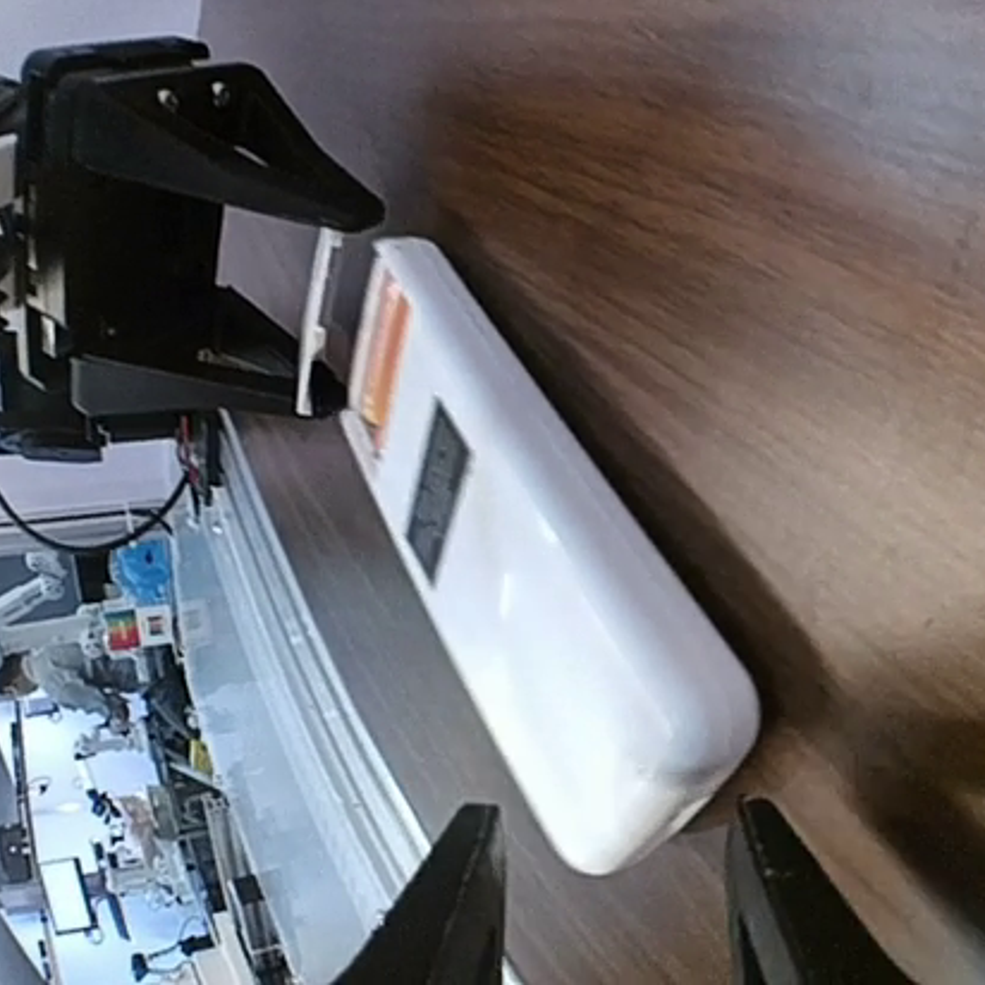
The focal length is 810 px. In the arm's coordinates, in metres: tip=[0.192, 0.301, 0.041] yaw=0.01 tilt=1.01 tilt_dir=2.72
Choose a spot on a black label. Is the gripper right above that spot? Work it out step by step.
Black label: at (443, 469)
Where the gripper would land: (702, 805)
Offset right in the image ≈ -0.065 m
Offset up in the image ≈ 0.041 m
Image right, in the arm's axes = (cos(yaw), sin(yaw)) = (cos(0.01), sin(0.01)) = (1.000, 0.010)
Image up, in the arm's axes = (-sin(yaw), cos(yaw)) = (-0.010, 1.000)
Move = offset right · image right + offset up · image up = -0.065 · (1.000, 0.010) + 0.041 · (-0.010, 1.000) = (-0.065, 0.040) m
Target = tip + move = (0.192, 0.301) + (-0.065, 0.040) = (0.127, 0.341) m
Distance to move = √((-0.065)² + 0.040²) = 0.076 m
Lined up (within 0.02 m)? 0.076 ≥ 0.02, so no
